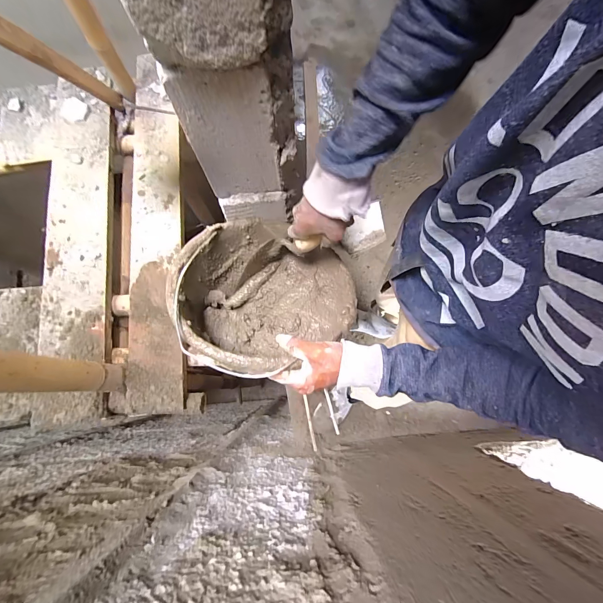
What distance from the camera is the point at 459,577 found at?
37.0 centimetres

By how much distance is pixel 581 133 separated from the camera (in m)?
0.162

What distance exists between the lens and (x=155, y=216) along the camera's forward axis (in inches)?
45.96

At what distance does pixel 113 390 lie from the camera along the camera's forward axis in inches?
39.24

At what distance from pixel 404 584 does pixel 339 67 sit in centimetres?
183.5

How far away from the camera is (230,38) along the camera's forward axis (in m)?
0.248

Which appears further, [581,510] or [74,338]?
[74,338]

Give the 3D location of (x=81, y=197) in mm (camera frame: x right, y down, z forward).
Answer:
(-816, -387, 1170)

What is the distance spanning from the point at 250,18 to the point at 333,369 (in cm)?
34.1

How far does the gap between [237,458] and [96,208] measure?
1043mm

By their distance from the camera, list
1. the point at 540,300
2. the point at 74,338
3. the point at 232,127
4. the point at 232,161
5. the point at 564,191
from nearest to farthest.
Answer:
the point at 564,191, the point at 540,300, the point at 232,127, the point at 232,161, the point at 74,338

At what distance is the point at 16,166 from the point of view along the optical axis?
1.245 m

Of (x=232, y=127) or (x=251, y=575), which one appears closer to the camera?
(x=232, y=127)

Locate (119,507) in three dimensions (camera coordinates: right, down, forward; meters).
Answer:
(-0.379, 0.429, 0.657)

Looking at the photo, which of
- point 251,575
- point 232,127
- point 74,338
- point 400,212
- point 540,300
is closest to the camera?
point 540,300

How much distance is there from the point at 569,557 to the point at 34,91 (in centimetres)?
201.6

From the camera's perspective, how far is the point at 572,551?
40.1 cm

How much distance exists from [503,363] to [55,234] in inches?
54.35

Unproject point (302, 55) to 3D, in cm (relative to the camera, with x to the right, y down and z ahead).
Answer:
(0.5, -115.4, 147.9)

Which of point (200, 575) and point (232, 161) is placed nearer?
point (232, 161)

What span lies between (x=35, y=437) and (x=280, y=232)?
189.9cm

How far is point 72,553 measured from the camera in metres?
0.488

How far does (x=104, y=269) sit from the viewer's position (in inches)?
44.26
